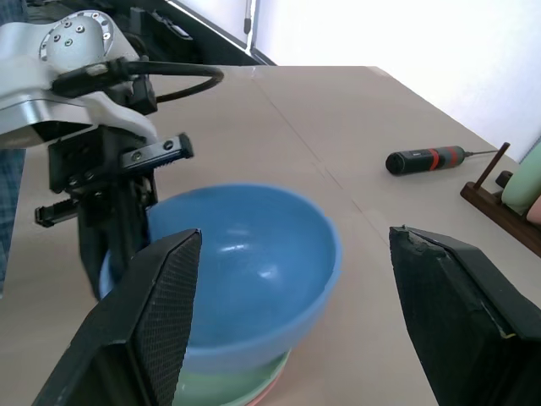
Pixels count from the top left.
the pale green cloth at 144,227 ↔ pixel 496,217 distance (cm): Not found.
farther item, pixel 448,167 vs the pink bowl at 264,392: pixel 448,167
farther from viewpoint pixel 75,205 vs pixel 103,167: pixel 75,205
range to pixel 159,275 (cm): 7.0
